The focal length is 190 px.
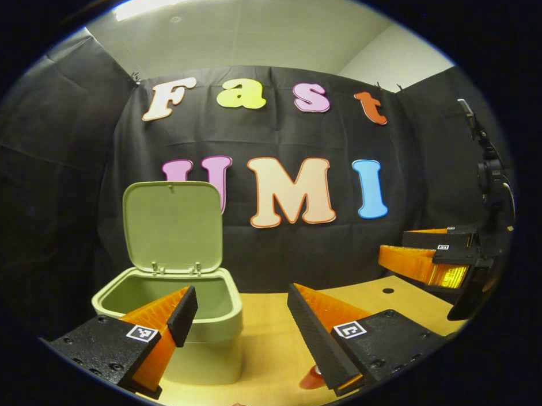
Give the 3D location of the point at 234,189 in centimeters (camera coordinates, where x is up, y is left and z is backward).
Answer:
(5.9, 14.0, -68.9)

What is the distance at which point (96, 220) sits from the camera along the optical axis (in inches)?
20.93

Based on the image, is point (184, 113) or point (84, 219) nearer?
point (84, 219)

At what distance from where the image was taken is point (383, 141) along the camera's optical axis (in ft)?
2.424

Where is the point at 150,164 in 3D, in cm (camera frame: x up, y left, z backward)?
(19.5, 51.8, -65.9)

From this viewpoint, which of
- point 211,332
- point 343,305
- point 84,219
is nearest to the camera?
point 343,305

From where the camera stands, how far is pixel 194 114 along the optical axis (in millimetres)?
683

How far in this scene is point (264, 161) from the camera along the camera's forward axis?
69.9 centimetres

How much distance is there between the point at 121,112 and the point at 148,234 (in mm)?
863

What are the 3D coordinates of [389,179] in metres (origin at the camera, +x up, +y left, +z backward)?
(0.120, -0.554, -0.717)

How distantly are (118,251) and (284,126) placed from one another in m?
1.008

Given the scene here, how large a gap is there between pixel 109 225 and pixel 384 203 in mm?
1253

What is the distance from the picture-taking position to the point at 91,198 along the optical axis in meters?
0.494

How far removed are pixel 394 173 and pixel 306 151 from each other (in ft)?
1.467

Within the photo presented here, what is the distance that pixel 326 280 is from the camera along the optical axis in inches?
28.36

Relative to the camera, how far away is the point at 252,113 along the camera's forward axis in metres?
0.720

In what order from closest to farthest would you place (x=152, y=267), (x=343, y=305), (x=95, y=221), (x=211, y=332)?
(x=343, y=305), (x=211, y=332), (x=152, y=267), (x=95, y=221)

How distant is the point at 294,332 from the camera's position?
0.406 metres

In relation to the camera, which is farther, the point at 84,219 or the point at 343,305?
the point at 84,219

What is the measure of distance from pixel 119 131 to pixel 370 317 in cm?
105.5

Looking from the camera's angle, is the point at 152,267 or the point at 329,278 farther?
the point at 329,278

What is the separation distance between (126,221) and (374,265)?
3.038 feet

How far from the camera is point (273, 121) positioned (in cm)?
72.7
